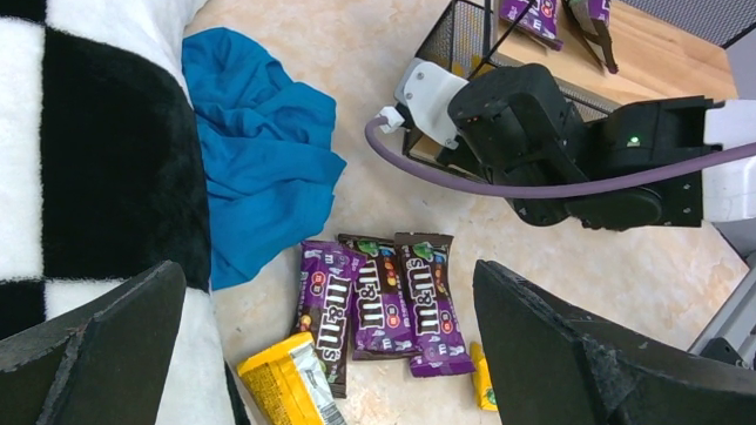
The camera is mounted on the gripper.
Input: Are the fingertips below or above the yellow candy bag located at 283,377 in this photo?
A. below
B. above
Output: B.
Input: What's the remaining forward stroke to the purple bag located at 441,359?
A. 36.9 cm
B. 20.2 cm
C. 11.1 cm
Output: C.
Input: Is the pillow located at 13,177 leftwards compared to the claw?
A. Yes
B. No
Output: A.
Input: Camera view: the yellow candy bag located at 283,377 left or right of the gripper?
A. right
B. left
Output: B.
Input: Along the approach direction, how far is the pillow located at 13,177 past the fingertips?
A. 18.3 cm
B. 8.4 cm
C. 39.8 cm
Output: B.
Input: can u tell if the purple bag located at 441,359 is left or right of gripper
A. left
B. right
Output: B.
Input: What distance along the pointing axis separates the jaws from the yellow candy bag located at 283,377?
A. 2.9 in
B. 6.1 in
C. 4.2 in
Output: A.
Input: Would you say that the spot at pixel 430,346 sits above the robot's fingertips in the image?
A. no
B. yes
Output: A.
